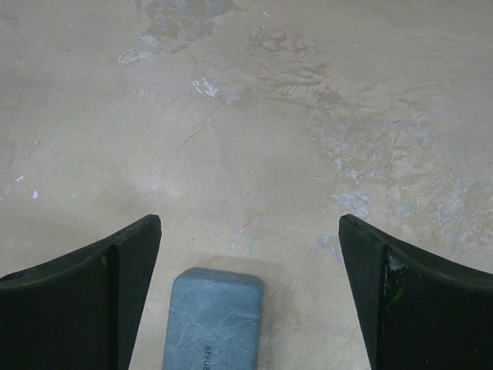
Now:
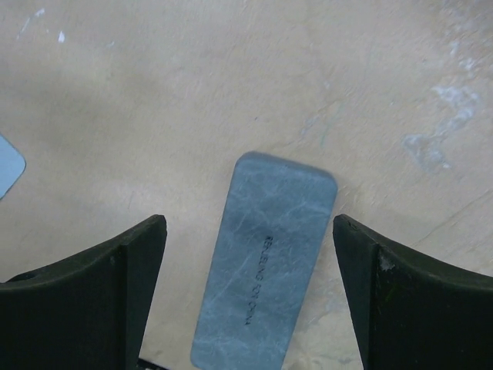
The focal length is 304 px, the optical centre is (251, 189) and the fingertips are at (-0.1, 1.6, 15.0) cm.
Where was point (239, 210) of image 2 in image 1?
[180, 325]
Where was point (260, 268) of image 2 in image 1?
out of view
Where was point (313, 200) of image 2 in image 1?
[240, 307]
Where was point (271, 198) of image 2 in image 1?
[205, 310]
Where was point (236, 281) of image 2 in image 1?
out of view
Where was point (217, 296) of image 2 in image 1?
out of view
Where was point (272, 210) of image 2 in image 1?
[207, 321]
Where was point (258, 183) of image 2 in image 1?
[192, 299]
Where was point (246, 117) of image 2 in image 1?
[185, 239]
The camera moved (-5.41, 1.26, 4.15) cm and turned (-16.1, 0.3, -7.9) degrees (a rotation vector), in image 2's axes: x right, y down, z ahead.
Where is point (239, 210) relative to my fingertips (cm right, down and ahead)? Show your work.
Match in image 1: (180, 325)
Lens distortion: small
Without the rotation = (180, 325) rotated by (16.1, -0.3, 7.9) degrees = (173, 222)
Shift in x = 173 − 239 = -66 px
Pixels from centre = 173 − 251 = -78 px
Depth = (focal length × move right − pixels from centre × move ahead) ÷ shift = (304 × (-5.41) − (-78) × 4.15) ÷ (-66) = (-1644.64 − (-323.7)) ÷ (-66) = -1320.94 ÷ (-66) = 20.0 cm
Right of the camera = (x − centre x) × depth ÷ focal length = (239 − 251) × 20.0 ÷ 304 = -0.8 cm
Down from the camera = (y − centre y) × depth ÷ focal length = (210 − 189) × 20.0 ÷ 304 = 1.4 cm
Offset = (right, down, depth) − fingertips = (-0.8, 1.4, 20.0) − (-0.1, 1.6, 15.0) = (-0.7, -0.2, 5.0) cm
Would the fingertips close on that exact spot? no
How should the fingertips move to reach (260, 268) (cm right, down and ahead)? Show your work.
Match in image 1: out of view, so can't triangulate
Depth ≈ 19.8 cm
Right of the camera = (x − centre x) × depth ÷ focal length = (260 − 251) × 19.8 ÷ 304 = 0.6 cm
Down from the camera = (y − centre y) × depth ÷ focal length = (268 − 189) × 19.8 ÷ 304 = 5.1 cm
Offset = (right, down, depth) − fingertips = (0.6, 5.1, 19.8) − (-0.1, 1.6, 15.0) = (0.7, 3.5, 4.8) cm
Would the fingertips close on that exact spot? no
